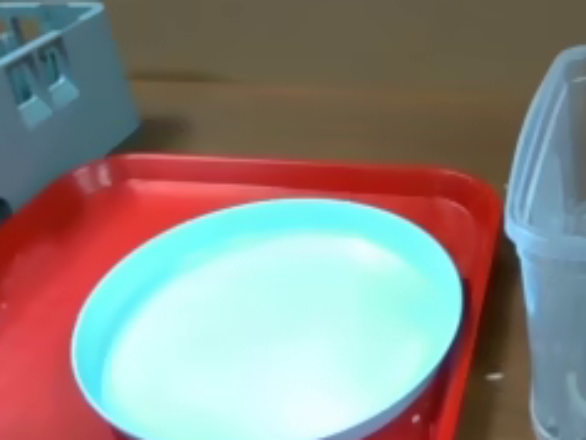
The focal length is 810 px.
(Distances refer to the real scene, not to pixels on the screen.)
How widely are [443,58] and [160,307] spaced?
0.313 m

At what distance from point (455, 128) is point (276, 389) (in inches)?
10.75

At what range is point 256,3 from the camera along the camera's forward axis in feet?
2.150

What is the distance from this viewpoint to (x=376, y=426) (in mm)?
328

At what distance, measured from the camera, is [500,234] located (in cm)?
44.7

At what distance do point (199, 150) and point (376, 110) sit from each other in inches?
5.39

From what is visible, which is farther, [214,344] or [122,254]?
[122,254]

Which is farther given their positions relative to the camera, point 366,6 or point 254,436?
point 366,6

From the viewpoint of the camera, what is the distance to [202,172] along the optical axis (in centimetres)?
54.6

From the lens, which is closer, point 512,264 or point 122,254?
point 512,264

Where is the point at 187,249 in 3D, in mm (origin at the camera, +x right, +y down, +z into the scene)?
(-58, 15, 458)

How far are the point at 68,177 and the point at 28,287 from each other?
10.3 cm

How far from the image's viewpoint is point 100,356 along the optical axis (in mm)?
396

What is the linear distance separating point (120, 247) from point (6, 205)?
87mm

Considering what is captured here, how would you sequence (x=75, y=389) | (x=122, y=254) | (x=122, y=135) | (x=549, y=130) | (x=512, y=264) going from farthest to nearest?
(x=122, y=135) > (x=122, y=254) > (x=512, y=264) > (x=75, y=389) > (x=549, y=130)

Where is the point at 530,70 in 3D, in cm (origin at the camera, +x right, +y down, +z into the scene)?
(18.0, -11.3, 59.2)

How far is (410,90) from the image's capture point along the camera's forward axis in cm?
63.5

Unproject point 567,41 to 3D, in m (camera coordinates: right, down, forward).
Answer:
(0.202, -0.131, 0.569)

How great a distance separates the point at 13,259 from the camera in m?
0.496

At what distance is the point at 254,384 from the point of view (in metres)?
0.374

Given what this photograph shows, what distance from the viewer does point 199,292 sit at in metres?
0.436

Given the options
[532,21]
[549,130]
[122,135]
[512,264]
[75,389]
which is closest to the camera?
[549,130]

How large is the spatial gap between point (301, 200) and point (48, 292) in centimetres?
15.0
